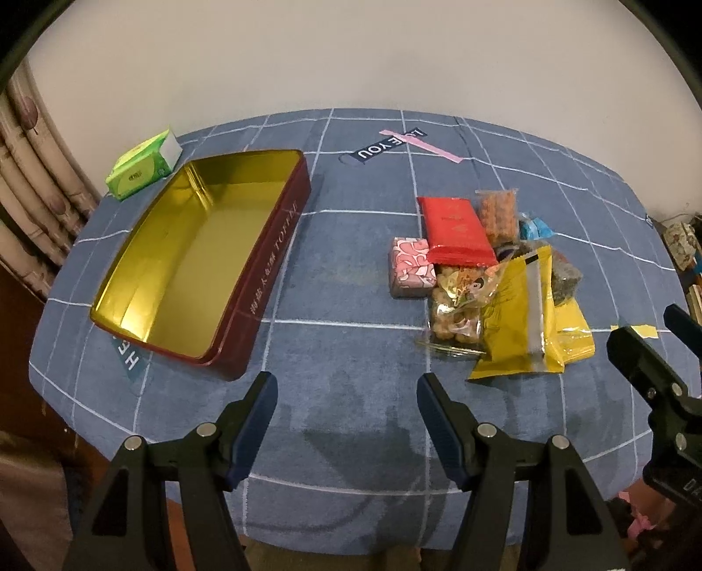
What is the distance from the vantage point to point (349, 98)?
1.283 feet

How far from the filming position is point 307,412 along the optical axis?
180 millimetres

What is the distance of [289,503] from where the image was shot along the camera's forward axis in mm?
146

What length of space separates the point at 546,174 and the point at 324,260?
38.3 cm

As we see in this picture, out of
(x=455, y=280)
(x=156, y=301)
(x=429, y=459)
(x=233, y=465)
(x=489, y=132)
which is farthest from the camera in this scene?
(x=489, y=132)

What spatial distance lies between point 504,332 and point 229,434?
182 millimetres

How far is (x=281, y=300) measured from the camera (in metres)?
0.226

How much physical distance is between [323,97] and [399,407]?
0.508 m

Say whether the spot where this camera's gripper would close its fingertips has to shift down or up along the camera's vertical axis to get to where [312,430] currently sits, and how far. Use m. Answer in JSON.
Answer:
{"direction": "down", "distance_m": 0.054}

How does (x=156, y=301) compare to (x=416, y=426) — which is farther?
(x=156, y=301)

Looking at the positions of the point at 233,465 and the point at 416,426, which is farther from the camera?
the point at 416,426

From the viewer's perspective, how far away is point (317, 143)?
34.6cm

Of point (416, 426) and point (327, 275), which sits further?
point (327, 275)

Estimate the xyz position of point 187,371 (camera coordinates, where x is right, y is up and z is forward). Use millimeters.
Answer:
(-136, -58, 197)

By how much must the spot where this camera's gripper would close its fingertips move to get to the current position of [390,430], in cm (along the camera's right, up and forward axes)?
(3.1, -5.3, 4.0)

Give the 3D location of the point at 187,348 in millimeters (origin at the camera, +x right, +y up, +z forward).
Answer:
(-142, -41, 209)

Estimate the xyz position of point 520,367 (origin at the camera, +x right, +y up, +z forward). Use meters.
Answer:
(0.117, -0.043, 0.150)

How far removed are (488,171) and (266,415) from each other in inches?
14.86

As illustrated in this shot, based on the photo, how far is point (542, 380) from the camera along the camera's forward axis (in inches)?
6.85

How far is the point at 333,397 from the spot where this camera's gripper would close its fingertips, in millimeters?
64

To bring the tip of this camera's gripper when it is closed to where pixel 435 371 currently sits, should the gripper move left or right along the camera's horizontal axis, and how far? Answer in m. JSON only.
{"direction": "right", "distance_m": 0.067}

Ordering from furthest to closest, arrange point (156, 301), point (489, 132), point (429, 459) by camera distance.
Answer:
point (489, 132), point (156, 301), point (429, 459)

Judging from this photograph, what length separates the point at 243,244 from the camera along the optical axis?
0.259 meters

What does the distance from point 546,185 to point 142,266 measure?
55.3cm

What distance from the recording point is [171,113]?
1.290 ft

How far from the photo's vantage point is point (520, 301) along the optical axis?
0.169m

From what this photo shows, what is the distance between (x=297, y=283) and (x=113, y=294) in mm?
204
